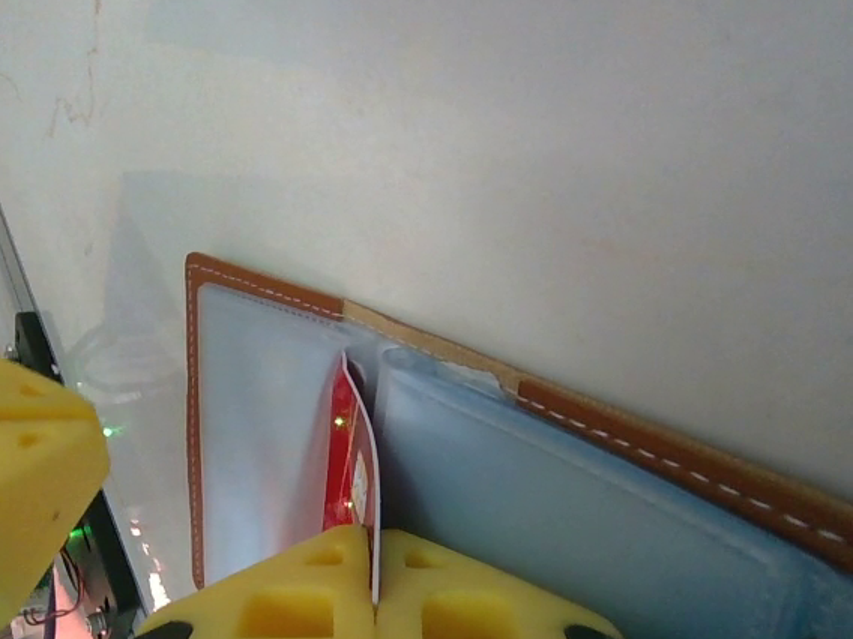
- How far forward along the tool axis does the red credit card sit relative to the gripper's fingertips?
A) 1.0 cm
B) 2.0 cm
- B
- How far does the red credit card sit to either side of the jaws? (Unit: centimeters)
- left by 0.5 cm
